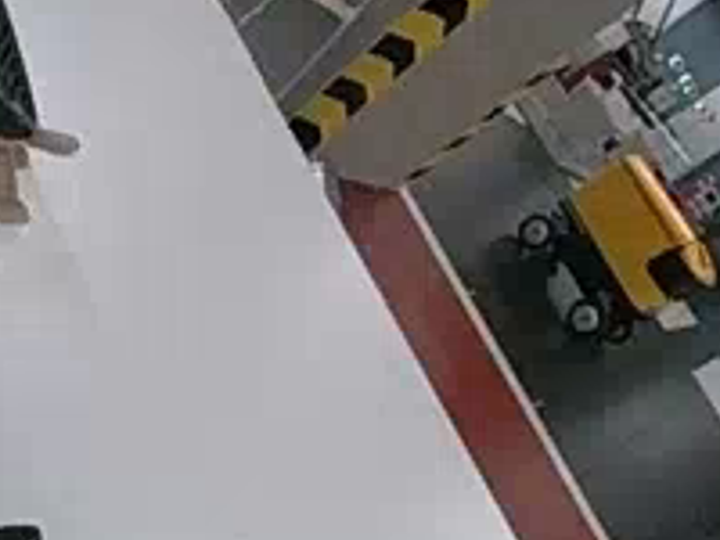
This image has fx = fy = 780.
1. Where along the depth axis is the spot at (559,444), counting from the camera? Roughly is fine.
about 10 feet
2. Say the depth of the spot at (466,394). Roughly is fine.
about 9 feet
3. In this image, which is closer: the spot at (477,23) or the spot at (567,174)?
the spot at (477,23)
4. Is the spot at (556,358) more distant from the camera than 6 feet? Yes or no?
yes
